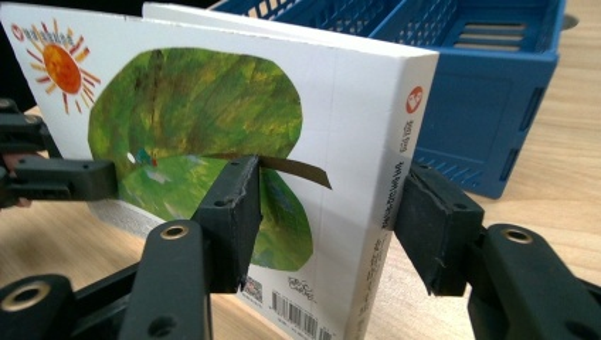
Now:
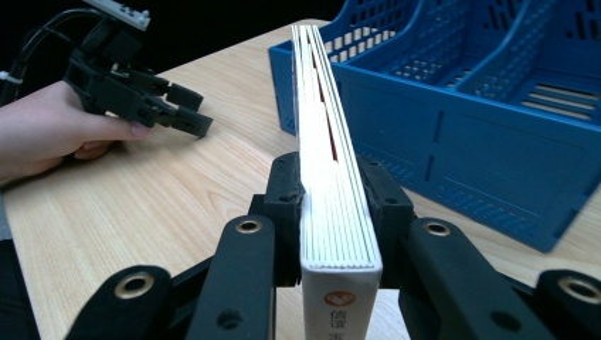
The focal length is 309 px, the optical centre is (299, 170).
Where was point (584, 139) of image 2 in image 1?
[509, 70]
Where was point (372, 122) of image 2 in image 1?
hidden
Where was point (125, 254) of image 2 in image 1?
hidden
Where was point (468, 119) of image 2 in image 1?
hidden
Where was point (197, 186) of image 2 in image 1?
hidden
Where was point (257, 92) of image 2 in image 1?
hidden
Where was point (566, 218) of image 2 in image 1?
[508, 159]
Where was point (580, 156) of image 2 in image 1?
[508, 90]
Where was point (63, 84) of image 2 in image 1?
out of view
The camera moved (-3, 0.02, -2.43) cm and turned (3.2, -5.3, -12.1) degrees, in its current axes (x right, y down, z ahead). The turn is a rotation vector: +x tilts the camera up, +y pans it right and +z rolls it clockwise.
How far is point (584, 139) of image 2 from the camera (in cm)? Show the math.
In image 1: (509, 70)
Lens distortion: small
Corrected for the turn = (509, 70) rotated by (-3.2, 5.3, 12.1) degrees = (566, 134)
Disparity in x = 566 − 584 = -18 px
Pixels from centre = 566 − 299 = 267 px
Depth = (focal length × move right − pixels from centre × move ahead) / disparity = (309 × (-3) − 267 × (-2.43)) / (-18) = (-927 − (-648.81)) / (-18) = -278.19 / (-18) = 15.5 cm
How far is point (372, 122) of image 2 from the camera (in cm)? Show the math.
In image 1: hidden, so can't triangulate
Depth by eye ≈ 23.9 cm
